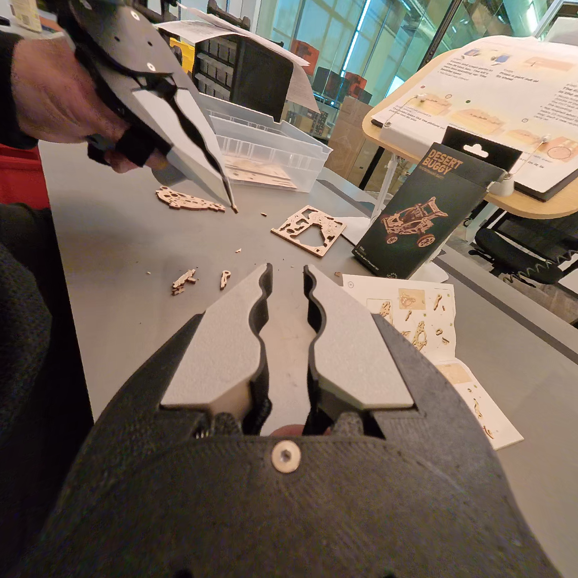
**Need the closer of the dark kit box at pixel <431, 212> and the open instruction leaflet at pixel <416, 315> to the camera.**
Should be the open instruction leaflet.

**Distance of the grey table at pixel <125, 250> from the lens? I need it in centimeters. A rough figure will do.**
Maybe 24 centimeters.

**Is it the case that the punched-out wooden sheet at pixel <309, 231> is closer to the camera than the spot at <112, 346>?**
No.

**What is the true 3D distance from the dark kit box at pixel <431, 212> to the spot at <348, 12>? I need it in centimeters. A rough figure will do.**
That's roughly 651 centimeters.

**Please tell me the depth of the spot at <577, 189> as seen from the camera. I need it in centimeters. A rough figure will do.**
Depth: 28 centimeters.

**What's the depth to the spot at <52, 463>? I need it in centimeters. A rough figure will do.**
Approximately 12 centimeters.

